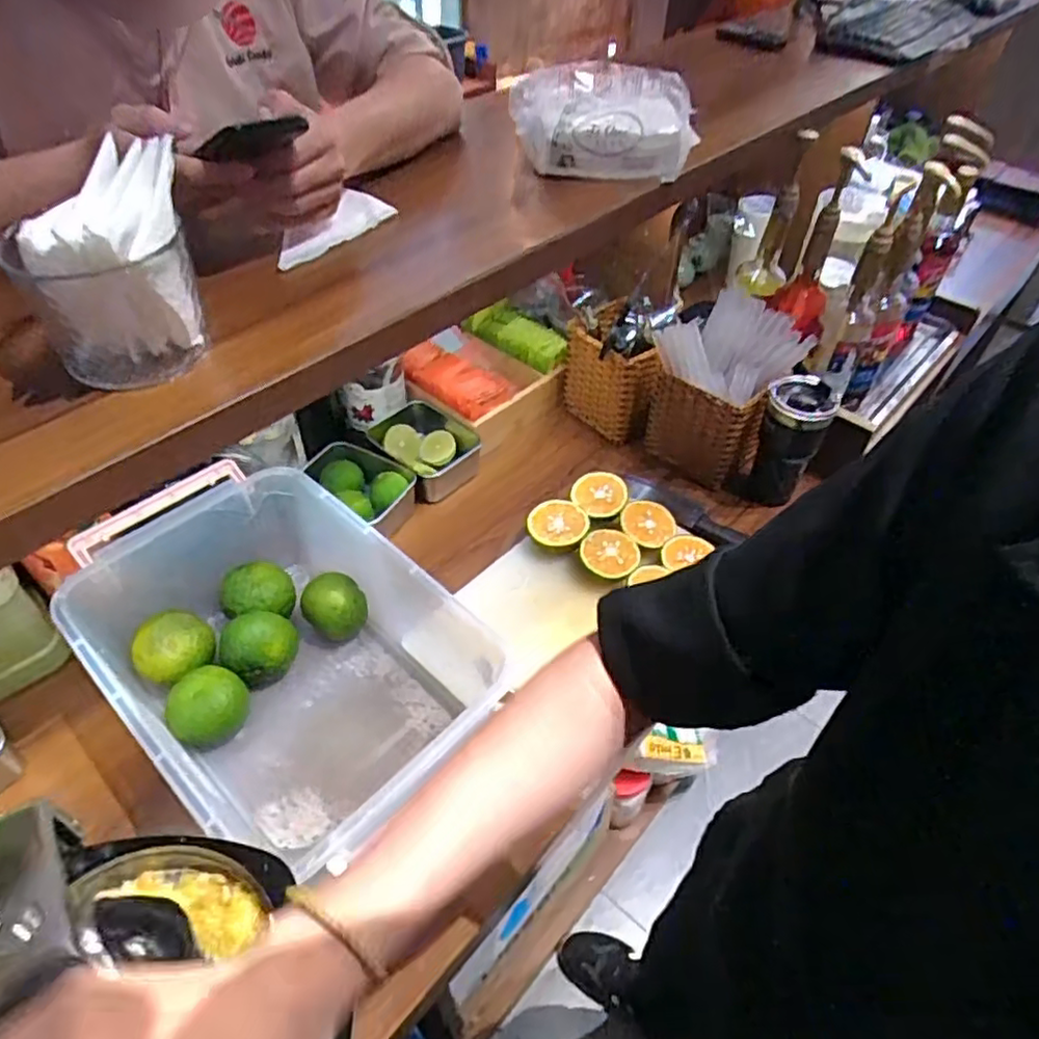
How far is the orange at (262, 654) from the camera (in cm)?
68.4
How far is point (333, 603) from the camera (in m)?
0.701
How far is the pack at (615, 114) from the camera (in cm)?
75.2
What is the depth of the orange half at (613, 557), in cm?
78.4
